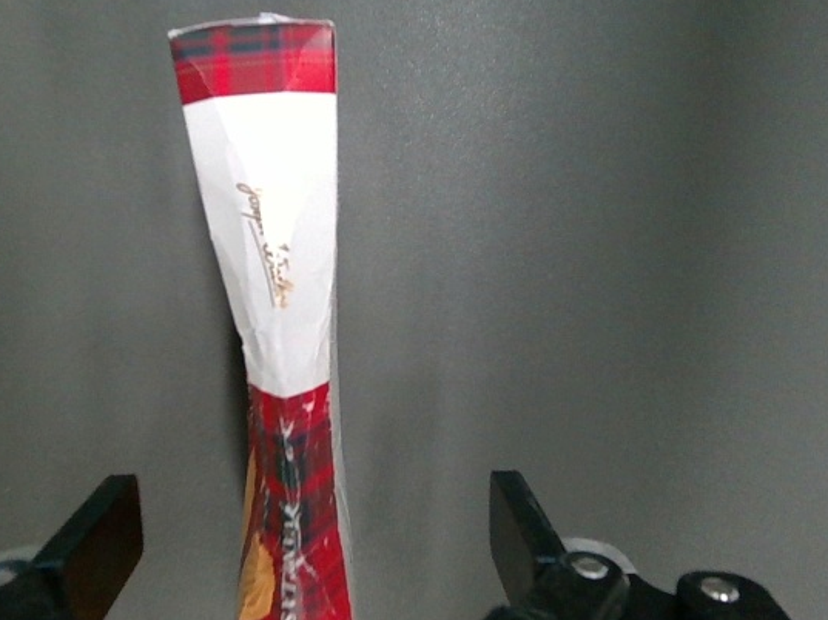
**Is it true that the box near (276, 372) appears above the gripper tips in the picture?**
yes

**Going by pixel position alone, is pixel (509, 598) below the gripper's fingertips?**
yes

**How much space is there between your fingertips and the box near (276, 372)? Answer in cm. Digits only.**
3.7

